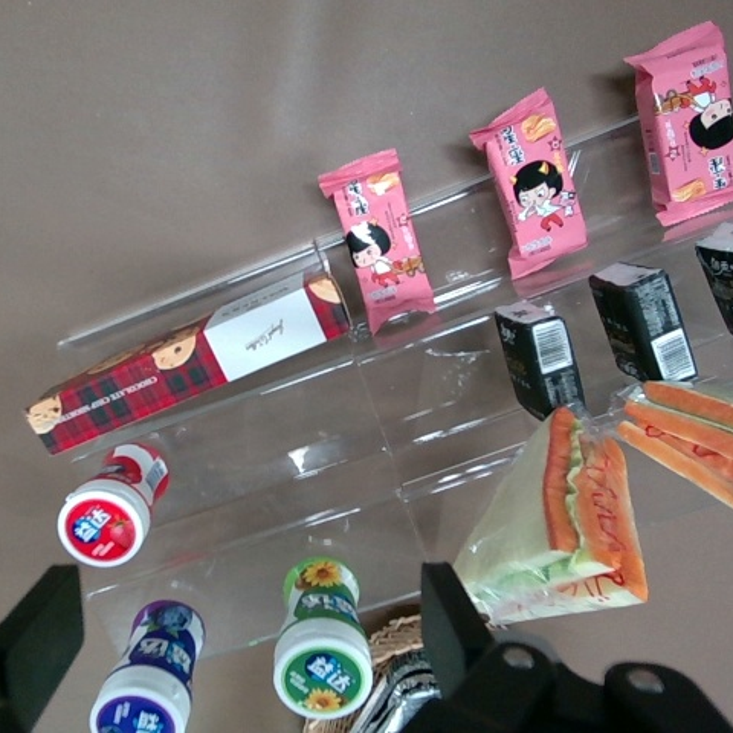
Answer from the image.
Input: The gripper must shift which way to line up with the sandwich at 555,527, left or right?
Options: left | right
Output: right
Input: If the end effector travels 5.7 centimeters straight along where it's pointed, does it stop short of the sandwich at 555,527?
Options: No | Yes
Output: Yes
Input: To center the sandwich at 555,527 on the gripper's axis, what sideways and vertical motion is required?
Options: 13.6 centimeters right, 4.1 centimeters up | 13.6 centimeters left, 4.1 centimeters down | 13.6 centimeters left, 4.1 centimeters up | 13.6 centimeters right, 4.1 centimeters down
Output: 13.6 centimeters right, 4.1 centimeters down
